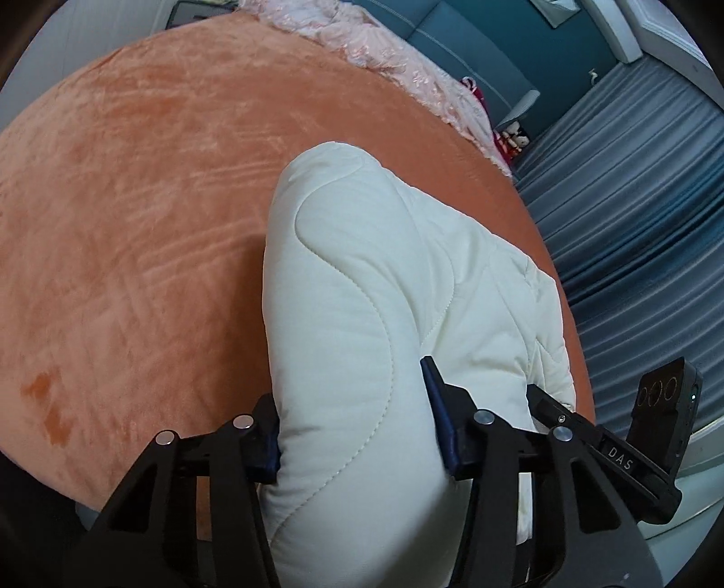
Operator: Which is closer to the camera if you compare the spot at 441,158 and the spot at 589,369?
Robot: The spot at 441,158
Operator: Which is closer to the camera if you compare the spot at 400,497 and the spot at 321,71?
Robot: The spot at 400,497
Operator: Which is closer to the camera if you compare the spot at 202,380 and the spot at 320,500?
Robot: The spot at 320,500
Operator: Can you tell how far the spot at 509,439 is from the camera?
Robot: 2.5 inches
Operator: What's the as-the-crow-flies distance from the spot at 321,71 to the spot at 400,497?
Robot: 37.4 inches
